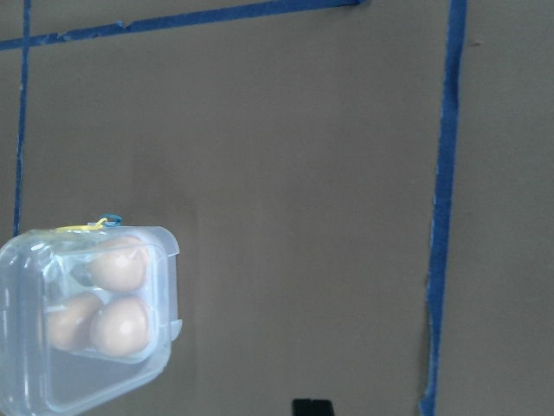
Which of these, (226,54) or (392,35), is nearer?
(392,35)

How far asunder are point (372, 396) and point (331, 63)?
22.3 centimetres

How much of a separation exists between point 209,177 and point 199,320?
0.370 feet

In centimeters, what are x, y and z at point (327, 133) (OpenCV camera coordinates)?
(3.4, -5.0, 27.4)

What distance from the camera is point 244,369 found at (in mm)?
300

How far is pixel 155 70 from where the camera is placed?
0.332 meters

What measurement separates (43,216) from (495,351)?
394mm

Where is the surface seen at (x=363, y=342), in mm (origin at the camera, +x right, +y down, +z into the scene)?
(57, 90, 264)

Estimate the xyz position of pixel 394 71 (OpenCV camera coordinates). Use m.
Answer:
(0.074, -0.086, 0.256)

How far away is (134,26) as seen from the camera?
1.119ft

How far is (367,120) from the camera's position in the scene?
26.3 cm

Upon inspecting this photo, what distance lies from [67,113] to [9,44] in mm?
116

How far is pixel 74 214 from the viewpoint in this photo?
1.217ft

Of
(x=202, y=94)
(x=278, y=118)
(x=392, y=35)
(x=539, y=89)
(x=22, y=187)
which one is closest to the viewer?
(x=539, y=89)

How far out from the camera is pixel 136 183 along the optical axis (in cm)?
34.1

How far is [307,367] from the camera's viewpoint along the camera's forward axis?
28.0cm

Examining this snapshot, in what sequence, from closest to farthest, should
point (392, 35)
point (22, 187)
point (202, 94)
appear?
1. point (392, 35)
2. point (202, 94)
3. point (22, 187)

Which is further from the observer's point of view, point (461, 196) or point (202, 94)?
point (202, 94)

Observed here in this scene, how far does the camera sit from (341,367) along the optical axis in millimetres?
270

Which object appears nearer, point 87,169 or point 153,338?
point 153,338

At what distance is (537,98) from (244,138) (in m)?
0.187

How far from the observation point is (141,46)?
0.338 metres

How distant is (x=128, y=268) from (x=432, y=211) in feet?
0.690
